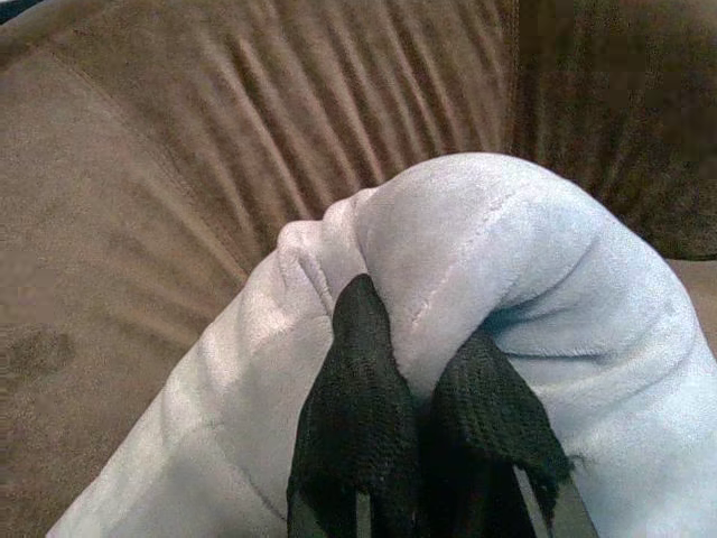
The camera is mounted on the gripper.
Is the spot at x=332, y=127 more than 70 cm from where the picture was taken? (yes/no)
No
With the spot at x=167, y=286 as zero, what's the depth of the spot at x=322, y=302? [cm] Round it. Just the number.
-26
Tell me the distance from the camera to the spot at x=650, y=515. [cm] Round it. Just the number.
9
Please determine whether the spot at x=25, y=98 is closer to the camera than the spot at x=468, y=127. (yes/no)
Yes
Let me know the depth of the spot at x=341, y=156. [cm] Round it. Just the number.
48
